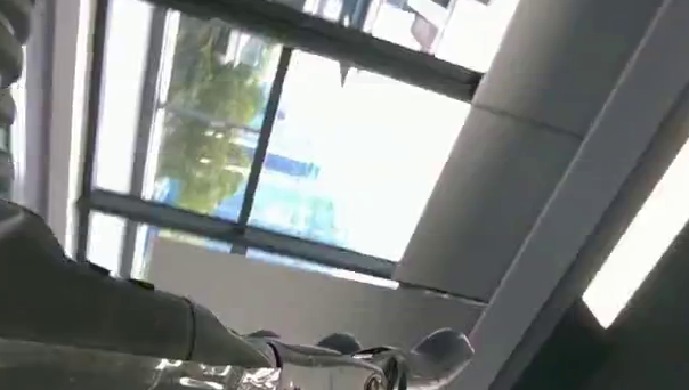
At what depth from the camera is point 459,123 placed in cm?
308.4

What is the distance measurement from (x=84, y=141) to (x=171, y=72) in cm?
66.2

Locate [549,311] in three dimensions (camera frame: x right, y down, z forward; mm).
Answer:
(1385, 792, 3316)

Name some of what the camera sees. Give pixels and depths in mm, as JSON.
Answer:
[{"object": "white ceiling panel", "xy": [592, 119], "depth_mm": 2979}]

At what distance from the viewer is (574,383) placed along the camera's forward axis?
10.946 feet

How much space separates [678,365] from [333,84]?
8.306 ft

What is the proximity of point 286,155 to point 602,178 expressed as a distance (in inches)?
77.13

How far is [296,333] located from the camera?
11.601 feet

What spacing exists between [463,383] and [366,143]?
1.92m

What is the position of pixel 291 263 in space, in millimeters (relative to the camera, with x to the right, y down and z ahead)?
(-364, 474, 3397)

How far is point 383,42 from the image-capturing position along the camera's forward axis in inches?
113.85

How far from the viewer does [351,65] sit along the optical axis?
2922 millimetres

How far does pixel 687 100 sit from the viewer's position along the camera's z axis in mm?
2799

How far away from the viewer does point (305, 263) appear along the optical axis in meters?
3.41

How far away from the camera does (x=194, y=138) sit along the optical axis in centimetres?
311.0
